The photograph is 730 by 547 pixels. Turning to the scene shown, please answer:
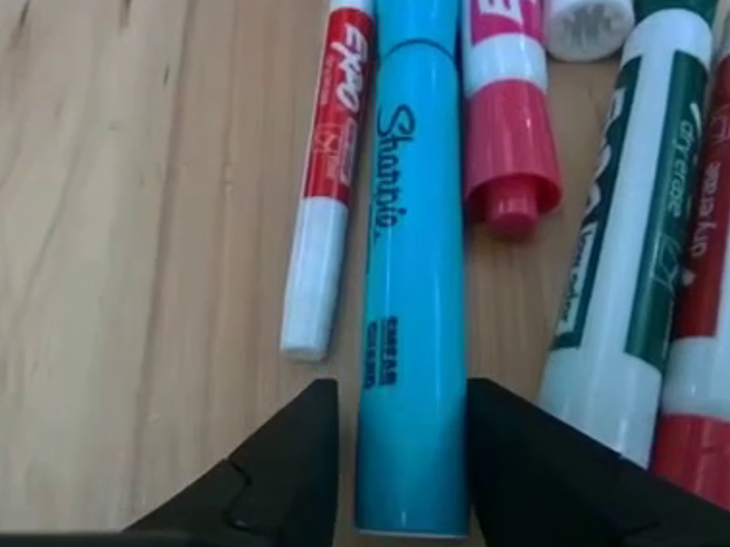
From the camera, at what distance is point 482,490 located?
9.4 cm

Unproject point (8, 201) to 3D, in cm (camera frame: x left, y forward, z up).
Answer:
(7.9, 13.6, 1.6)

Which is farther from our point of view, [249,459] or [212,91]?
[212,91]

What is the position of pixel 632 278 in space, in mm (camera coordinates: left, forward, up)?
(-44, 104, -1)

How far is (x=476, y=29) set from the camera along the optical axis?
0.130 metres

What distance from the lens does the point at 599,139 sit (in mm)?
136

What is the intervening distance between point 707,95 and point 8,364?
14.7 cm

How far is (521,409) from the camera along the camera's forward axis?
9.2cm

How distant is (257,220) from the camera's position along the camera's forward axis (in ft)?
0.430

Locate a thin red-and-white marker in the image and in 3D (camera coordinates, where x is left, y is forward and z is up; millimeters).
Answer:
[328,143], at (7, 126, 26)

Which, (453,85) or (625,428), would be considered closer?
(625,428)

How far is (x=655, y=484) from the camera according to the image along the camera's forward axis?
0.069 metres

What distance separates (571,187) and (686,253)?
0.029 metres

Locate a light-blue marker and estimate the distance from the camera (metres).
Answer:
(417, 239), 0.109 metres

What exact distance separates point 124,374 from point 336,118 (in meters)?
0.066

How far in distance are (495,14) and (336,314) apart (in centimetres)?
6.9

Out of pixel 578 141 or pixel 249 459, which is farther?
pixel 578 141

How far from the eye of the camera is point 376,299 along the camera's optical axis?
0.107 m

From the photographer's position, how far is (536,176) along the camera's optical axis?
0.374 ft
